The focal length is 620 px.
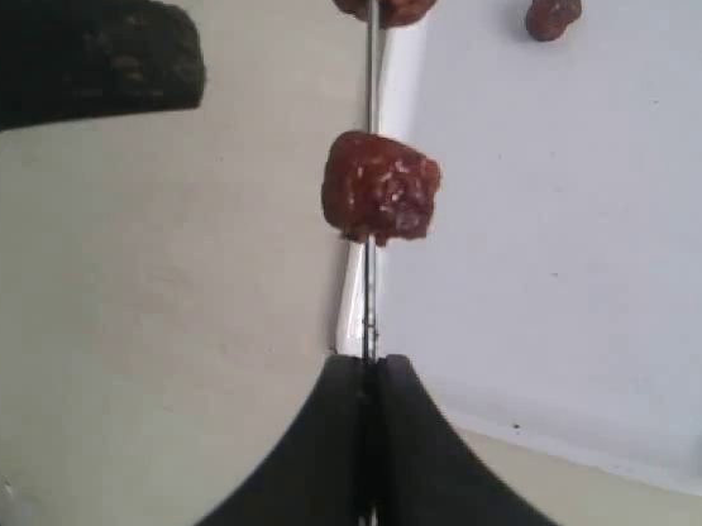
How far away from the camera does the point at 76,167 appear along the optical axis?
0.468 metres

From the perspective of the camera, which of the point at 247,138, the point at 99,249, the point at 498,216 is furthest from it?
the point at 99,249

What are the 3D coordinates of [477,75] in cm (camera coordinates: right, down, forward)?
(6.2, -9.3, 30.3)

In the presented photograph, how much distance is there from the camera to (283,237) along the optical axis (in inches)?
14.22

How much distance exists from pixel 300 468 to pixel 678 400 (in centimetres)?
21.9

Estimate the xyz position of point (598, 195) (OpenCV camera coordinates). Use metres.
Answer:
(0.108, -0.029, 0.269)

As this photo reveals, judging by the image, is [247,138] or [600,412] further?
[247,138]

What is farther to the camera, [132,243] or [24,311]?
[24,311]

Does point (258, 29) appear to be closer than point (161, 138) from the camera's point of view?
Yes

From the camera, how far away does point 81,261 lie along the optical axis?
0.455m

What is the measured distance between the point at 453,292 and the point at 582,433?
0.270 feet

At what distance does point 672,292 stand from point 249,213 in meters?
0.231

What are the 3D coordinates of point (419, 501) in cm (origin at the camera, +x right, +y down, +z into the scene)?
(0.8, 2.7, 7.2)

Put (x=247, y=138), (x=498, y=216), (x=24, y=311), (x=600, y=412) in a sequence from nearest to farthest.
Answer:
(x=600, y=412)
(x=498, y=216)
(x=247, y=138)
(x=24, y=311)

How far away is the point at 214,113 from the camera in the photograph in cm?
39.9

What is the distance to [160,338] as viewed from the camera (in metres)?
0.407

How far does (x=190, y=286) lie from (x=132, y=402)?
3.45 inches

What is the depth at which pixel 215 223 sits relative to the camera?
15.36 inches

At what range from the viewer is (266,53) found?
1.246 feet

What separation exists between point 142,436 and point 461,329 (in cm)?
22.9

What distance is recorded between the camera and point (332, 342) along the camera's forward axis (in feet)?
1.109

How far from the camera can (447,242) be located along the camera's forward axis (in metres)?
0.305

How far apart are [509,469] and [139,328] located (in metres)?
0.253
